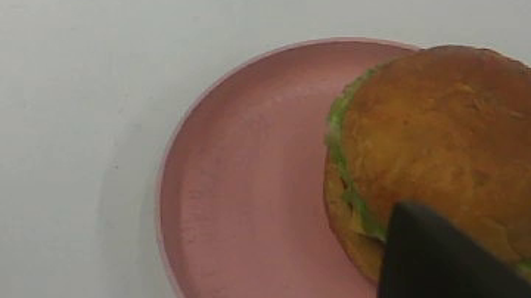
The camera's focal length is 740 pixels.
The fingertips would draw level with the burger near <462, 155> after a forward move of 5.6 in.
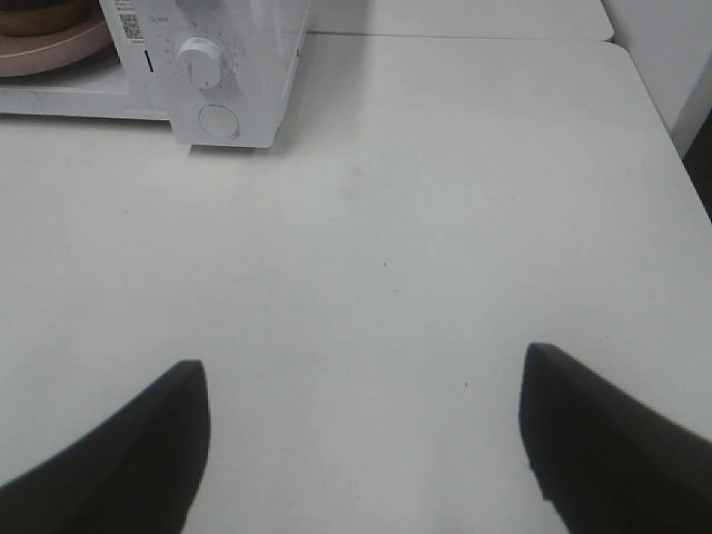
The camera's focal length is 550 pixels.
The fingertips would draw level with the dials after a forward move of 14.1 in.
